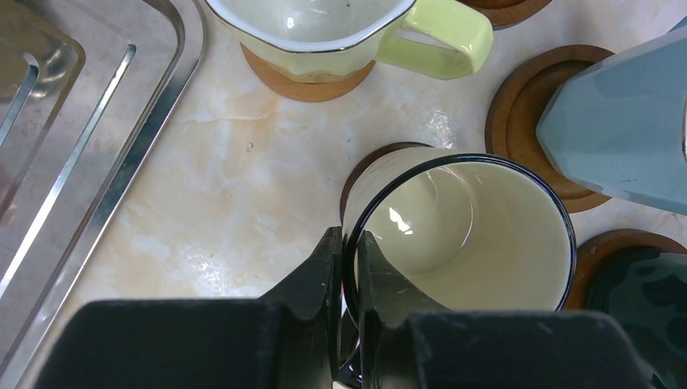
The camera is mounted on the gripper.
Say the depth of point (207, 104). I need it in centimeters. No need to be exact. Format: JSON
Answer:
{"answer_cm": 23}
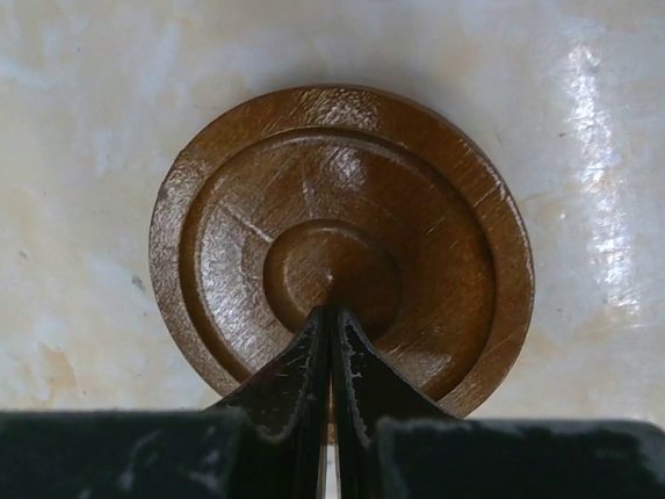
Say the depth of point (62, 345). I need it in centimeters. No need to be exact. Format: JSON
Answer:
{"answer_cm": 19}
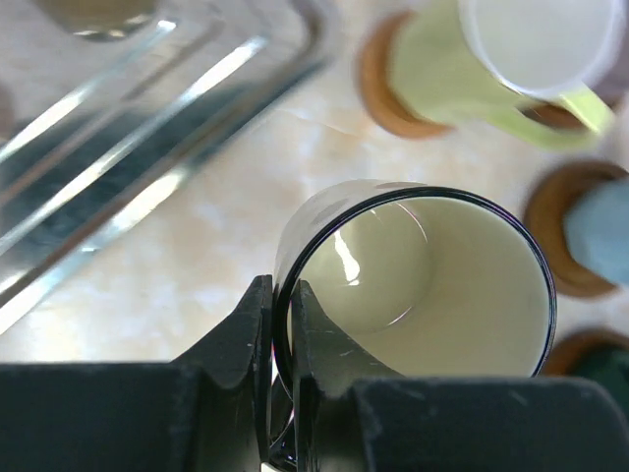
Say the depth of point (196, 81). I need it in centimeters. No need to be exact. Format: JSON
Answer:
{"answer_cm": 28}
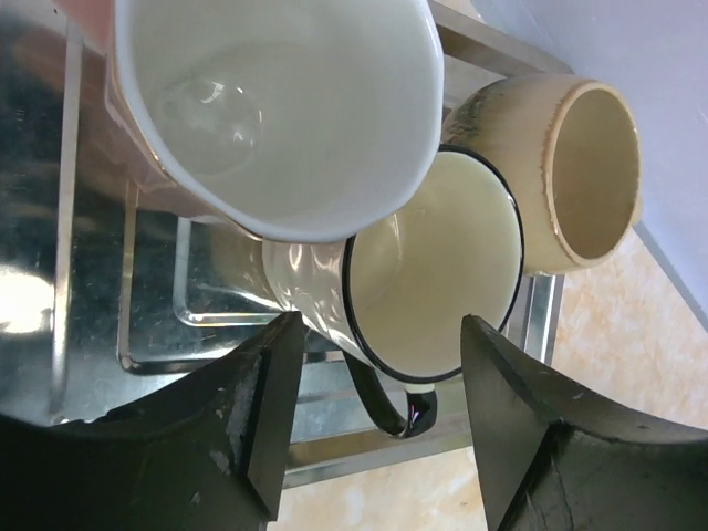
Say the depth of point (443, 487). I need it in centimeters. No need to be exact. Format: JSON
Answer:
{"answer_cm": 32}
